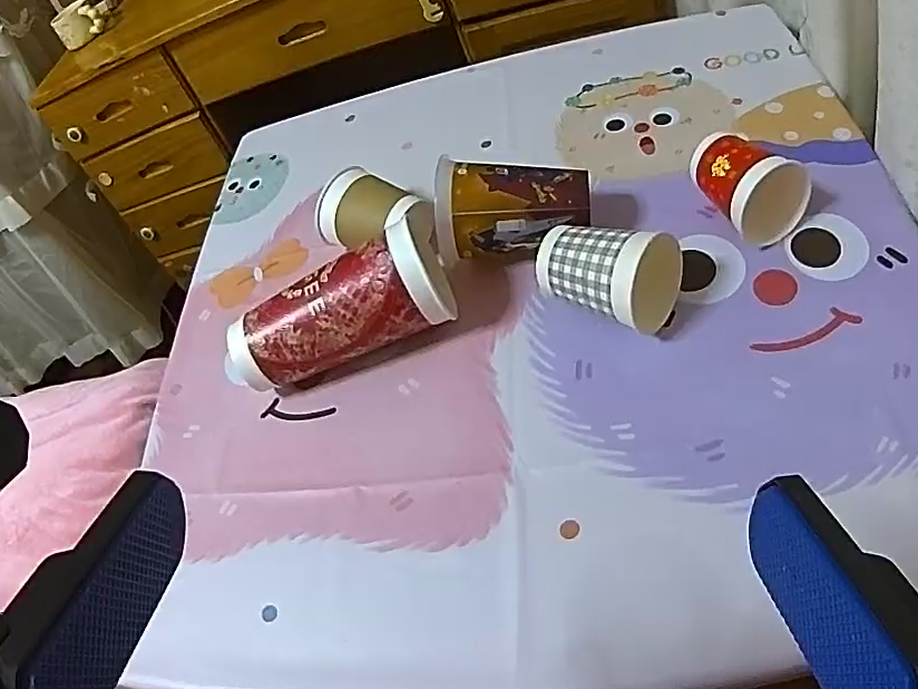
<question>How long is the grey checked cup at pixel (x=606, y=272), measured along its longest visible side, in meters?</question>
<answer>approx. 0.125 m</answer>
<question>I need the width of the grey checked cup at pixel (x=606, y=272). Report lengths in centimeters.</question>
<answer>approx. 7.1 cm</answer>
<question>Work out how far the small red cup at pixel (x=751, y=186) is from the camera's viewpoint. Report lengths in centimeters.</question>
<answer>approx. 55.0 cm</answer>
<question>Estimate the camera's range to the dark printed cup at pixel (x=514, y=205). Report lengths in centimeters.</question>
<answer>approx. 62.9 cm</answer>
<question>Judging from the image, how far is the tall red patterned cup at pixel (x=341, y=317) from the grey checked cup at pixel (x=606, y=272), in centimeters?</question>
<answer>approx. 22.9 cm</answer>
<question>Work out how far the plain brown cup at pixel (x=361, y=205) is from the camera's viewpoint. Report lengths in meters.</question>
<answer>approx. 0.679 m</answer>
